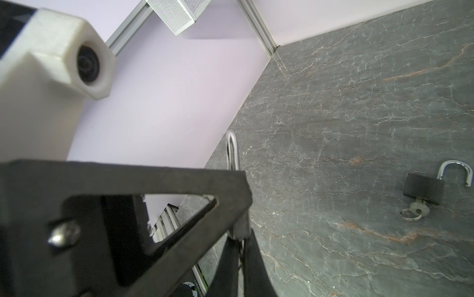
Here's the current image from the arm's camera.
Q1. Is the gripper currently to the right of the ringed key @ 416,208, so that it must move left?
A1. No

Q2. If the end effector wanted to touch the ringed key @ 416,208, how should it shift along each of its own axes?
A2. Right: 225 mm; down: 76 mm; forward: 88 mm

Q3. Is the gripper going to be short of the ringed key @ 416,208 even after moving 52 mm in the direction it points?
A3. Yes

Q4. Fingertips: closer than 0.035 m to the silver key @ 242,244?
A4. Yes

